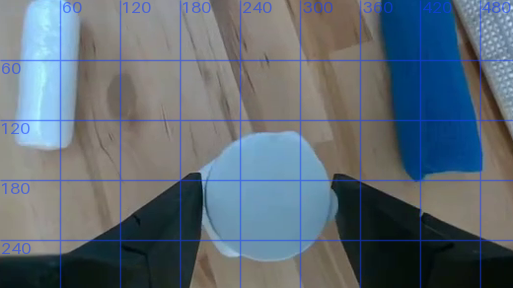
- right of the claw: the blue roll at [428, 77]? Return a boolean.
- True
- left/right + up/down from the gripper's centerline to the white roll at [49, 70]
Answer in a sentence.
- The move is 0.107 m left and 0.029 m up.
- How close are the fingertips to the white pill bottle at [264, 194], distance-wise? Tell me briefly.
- roughly 0.017 m
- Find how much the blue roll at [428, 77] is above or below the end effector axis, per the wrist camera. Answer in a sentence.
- The blue roll at [428, 77] is 0.025 m up.
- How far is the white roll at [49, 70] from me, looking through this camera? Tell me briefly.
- About 0.161 m.
